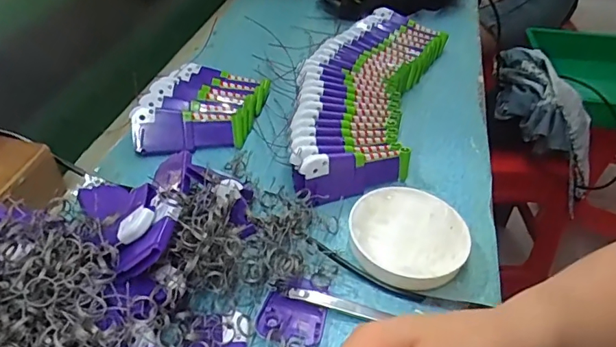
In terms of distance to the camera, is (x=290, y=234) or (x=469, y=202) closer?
(x=290, y=234)

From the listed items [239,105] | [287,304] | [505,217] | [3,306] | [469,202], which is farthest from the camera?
[505,217]

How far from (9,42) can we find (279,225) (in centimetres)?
164.1

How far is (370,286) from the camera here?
403mm

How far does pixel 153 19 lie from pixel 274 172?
114.2 cm

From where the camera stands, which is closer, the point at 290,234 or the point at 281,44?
the point at 290,234

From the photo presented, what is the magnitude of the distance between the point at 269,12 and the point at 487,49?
860 mm

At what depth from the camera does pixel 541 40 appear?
127.9cm

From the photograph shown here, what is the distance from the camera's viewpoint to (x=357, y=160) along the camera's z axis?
0.469 meters

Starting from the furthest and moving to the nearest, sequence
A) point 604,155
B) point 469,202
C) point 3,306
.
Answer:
point 604,155 → point 469,202 → point 3,306

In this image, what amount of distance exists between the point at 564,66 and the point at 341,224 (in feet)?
3.659

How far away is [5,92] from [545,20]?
1925mm

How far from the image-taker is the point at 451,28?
75.0 cm

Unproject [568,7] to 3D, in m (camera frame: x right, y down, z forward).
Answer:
(0.816, -0.522, 1.479)

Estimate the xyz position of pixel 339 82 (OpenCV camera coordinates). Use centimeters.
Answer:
(3.7, -10.8, 56.1)

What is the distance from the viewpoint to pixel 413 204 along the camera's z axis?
0.455m

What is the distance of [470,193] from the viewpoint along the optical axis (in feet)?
1.643

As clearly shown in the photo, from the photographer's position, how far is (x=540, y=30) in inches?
50.94

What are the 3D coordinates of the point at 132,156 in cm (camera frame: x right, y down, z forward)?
(-18.9, -1.9, 50.6)

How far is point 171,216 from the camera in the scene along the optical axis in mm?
357

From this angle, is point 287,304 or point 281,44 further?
point 281,44

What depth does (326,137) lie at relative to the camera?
481mm

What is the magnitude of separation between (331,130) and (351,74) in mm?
124
